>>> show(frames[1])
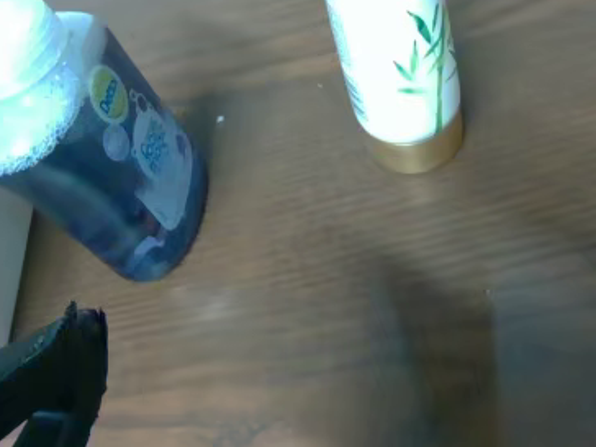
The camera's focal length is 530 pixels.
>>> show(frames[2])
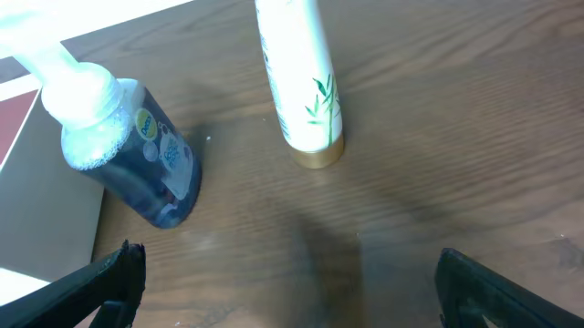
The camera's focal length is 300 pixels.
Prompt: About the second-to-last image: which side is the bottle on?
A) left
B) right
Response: A) left

